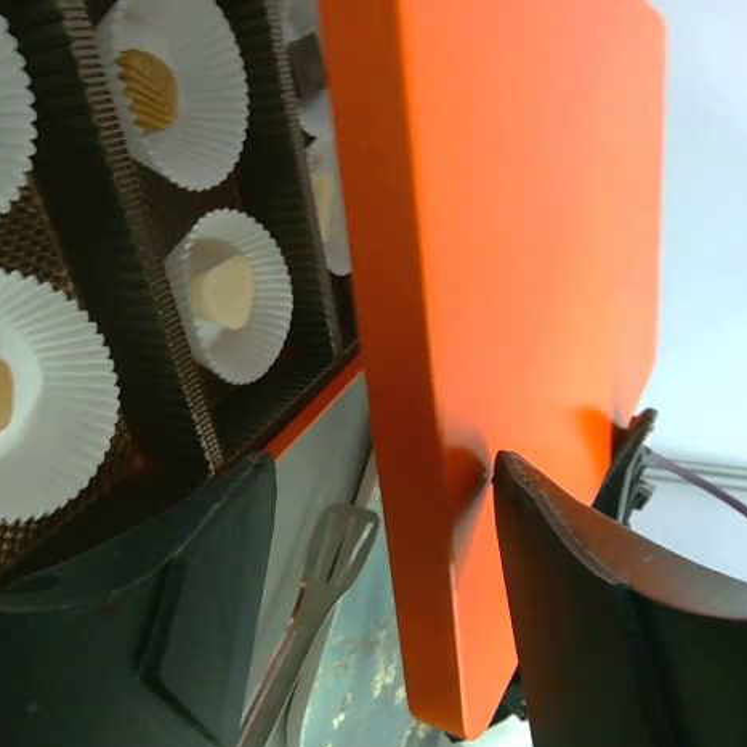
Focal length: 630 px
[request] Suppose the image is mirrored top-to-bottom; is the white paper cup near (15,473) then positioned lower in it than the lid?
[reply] no
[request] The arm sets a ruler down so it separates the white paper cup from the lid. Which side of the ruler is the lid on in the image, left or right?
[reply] right
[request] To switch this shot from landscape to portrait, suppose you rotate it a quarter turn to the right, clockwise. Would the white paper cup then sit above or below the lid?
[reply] above
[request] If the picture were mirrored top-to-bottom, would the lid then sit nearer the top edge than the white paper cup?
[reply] no
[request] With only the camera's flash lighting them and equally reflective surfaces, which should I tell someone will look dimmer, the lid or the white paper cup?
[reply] the white paper cup
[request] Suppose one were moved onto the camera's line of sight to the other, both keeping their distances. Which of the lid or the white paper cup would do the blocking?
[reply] the lid
